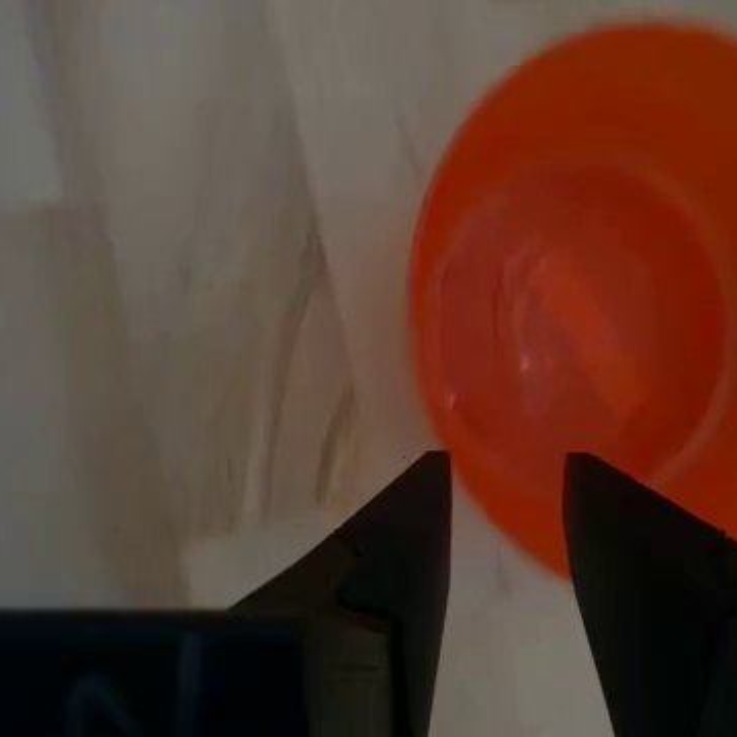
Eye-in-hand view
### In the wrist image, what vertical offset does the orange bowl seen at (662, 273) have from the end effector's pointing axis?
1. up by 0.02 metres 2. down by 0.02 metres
1. up by 0.02 metres

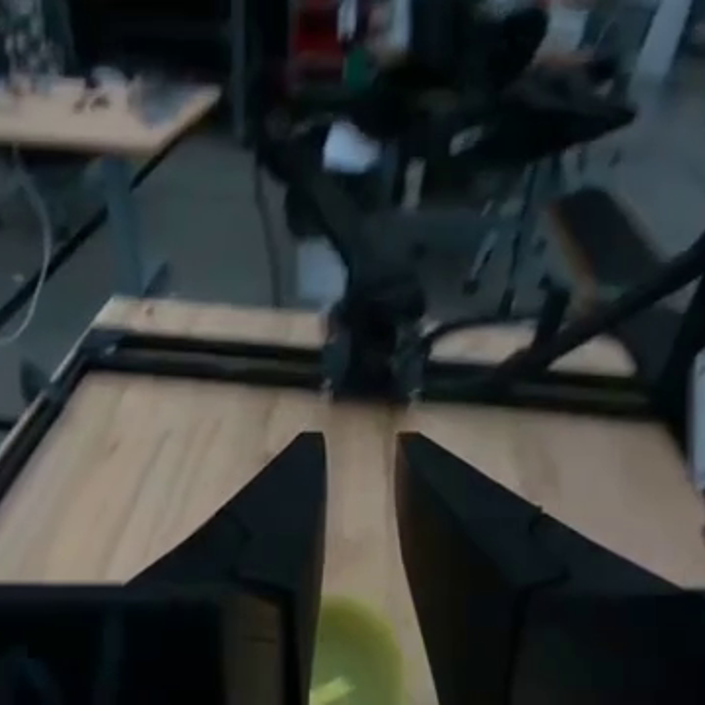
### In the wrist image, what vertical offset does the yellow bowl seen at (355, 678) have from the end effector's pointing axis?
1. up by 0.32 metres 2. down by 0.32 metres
2. down by 0.32 metres

